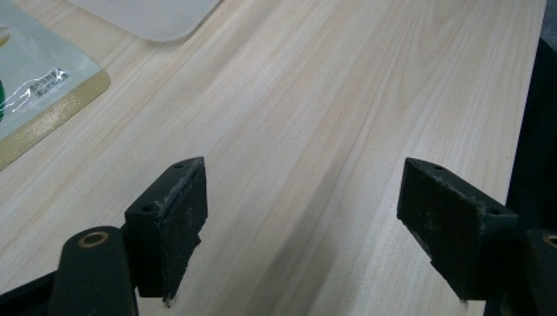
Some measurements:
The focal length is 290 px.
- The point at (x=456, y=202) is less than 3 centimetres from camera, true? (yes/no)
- no
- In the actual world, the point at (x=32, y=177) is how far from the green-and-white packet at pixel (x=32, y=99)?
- about 3.8 centimetres
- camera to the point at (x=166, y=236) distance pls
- about 6.5 centimetres
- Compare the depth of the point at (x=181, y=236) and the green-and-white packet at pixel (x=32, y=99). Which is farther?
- the green-and-white packet at pixel (x=32, y=99)
